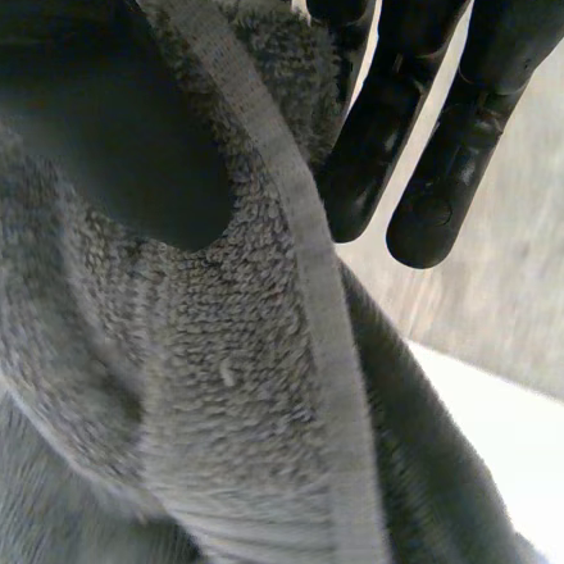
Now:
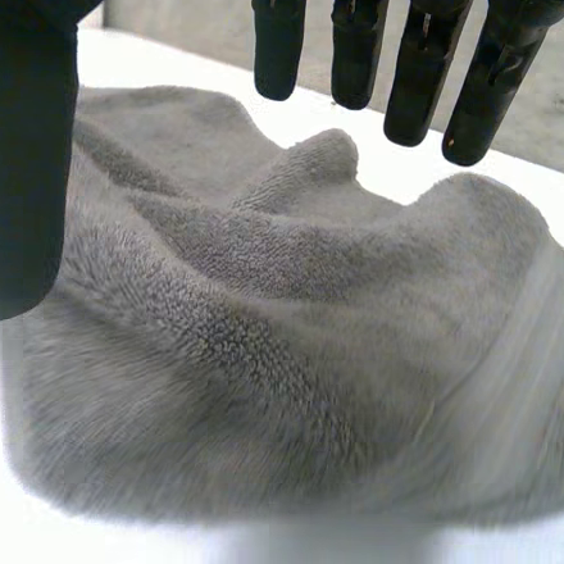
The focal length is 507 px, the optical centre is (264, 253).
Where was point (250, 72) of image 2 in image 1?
hidden
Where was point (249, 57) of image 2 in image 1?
hidden
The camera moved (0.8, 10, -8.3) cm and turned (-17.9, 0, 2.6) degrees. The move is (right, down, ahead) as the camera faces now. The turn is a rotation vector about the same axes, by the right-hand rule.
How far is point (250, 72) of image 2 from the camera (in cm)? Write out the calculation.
In image 1: hidden, so can't triangulate
Depth ≈ 80.7 cm
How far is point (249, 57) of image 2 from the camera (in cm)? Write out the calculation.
In image 1: hidden, so can't triangulate
Depth ≈ 80.7 cm
